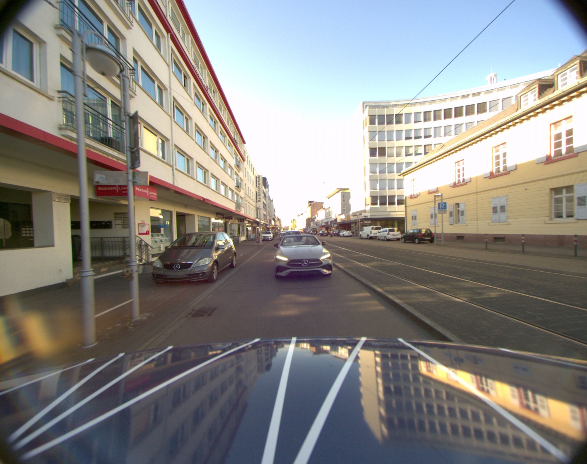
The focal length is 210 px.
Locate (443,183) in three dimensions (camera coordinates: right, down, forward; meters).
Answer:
(15.63, -5.31, 21.73)

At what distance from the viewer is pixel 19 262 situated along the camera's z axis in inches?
194

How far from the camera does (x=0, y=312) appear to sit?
4.48 metres

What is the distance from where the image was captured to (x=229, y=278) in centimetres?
744

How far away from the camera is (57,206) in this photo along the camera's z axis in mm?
5732

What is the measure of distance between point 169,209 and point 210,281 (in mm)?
7425

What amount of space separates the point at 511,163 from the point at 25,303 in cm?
2547

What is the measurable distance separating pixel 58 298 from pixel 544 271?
15.0 m

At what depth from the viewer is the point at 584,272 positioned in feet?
22.4

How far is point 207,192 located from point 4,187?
1253cm

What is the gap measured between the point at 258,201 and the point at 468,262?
4289 centimetres

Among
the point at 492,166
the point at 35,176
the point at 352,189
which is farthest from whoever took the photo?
the point at 352,189

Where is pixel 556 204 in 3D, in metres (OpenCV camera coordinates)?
(16.72, -1.92, 13.16)

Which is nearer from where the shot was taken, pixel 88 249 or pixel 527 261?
pixel 88 249

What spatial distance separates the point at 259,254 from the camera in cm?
1523

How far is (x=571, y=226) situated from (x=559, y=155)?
487 cm

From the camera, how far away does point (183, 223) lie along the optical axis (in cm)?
1754

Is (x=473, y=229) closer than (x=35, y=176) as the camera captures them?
No

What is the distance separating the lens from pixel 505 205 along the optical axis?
51.2 feet

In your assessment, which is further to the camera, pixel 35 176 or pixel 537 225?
pixel 537 225

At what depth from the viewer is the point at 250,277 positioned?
7.58 m

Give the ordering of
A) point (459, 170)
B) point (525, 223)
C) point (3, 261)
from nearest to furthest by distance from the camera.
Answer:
point (3, 261)
point (525, 223)
point (459, 170)

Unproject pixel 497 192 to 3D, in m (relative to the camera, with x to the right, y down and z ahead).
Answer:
(15.94, -3.25, 16.21)
